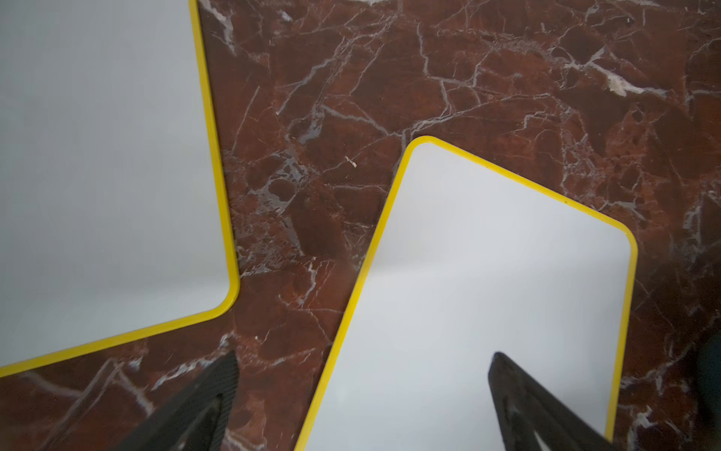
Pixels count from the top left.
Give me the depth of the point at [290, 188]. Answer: 0.199 meters
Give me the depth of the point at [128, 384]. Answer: 0.164 meters
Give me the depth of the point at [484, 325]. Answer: 0.194 meters
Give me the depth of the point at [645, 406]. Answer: 0.195 meters
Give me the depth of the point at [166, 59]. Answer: 0.204 meters
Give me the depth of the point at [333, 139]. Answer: 0.211 meters
